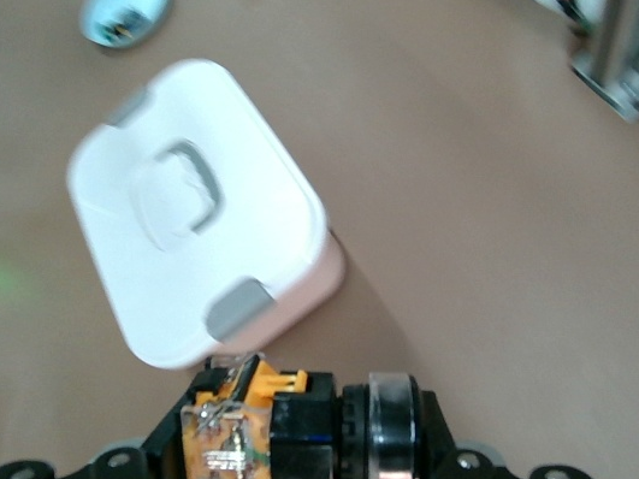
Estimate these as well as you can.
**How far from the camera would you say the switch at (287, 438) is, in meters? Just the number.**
0.12

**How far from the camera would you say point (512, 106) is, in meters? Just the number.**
0.56

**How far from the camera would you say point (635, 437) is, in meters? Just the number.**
0.41

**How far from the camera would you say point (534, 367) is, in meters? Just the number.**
0.46

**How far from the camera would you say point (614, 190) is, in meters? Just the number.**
0.48

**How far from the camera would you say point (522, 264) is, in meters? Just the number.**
0.50

